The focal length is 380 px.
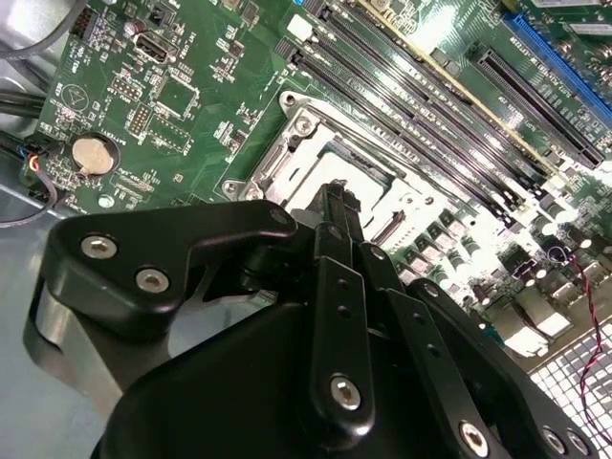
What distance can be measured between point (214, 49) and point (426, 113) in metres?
0.104

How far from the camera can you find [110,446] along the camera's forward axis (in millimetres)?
50

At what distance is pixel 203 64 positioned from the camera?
173 millimetres

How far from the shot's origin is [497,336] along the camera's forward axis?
0.253 metres

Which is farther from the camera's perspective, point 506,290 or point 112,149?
point 506,290

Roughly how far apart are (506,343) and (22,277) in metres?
0.260

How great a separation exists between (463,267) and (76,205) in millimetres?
223

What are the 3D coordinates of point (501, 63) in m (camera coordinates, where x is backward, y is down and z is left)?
(-0.167, -0.073, -0.088)

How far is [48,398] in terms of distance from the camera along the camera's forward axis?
0.139 meters

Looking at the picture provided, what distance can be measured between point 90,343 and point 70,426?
0.324 ft

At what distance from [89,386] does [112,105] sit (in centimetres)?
15.3

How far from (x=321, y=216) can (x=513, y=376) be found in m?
0.080

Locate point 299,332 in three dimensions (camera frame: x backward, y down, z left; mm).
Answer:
(-84, 23, 1)

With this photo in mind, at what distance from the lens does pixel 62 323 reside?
0.234 ft

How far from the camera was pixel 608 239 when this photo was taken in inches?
8.69

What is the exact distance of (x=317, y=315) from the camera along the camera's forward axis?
81 millimetres

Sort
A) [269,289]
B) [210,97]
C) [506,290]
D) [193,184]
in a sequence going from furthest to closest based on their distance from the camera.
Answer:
1. [506,290]
2. [193,184]
3. [210,97]
4. [269,289]

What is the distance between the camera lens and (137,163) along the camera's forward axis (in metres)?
0.196

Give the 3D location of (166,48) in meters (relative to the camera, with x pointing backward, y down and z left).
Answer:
(-0.165, -0.078, 0.060)

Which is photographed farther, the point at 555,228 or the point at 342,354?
the point at 555,228

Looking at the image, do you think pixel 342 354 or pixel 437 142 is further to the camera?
pixel 437 142

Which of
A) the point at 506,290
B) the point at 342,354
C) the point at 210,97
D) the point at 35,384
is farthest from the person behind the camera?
the point at 506,290

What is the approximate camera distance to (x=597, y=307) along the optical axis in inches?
8.52
